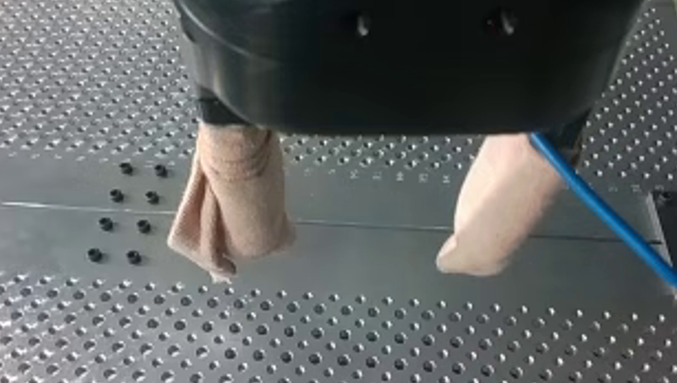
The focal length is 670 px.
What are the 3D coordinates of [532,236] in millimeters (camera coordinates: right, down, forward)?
(156, 36, 539)

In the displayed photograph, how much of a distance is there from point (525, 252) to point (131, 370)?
1.009 feet

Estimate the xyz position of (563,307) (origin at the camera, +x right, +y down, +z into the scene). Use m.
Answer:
(0.167, 0.086, 0.497)

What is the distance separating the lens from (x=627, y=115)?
0.628m

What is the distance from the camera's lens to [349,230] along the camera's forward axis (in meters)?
0.539

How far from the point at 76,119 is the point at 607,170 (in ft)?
1.565

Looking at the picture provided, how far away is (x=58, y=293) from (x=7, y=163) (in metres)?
0.150

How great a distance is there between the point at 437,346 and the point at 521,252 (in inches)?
4.36

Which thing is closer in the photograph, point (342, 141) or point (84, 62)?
point (342, 141)

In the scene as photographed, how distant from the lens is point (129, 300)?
1.634ft

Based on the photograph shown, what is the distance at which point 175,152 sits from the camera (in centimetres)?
59.1

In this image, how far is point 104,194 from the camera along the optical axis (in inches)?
22.03

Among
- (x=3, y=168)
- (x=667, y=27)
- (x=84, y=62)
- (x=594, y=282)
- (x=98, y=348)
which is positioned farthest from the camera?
(x=667, y=27)

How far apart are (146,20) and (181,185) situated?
0.239 metres

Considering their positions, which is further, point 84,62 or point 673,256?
point 84,62

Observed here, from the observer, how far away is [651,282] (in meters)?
0.512

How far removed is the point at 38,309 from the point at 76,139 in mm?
172

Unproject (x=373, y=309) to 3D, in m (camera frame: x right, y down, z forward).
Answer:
(0.026, 0.087, 0.494)

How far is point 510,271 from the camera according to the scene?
516 millimetres

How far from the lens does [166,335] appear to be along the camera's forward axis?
18.95 inches

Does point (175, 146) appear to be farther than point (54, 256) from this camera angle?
Yes

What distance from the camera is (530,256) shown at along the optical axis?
0.525 metres

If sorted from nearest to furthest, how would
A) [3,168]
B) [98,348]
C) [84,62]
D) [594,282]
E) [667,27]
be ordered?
[98,348], [594,282], [3,168], [84,62], [667,27]
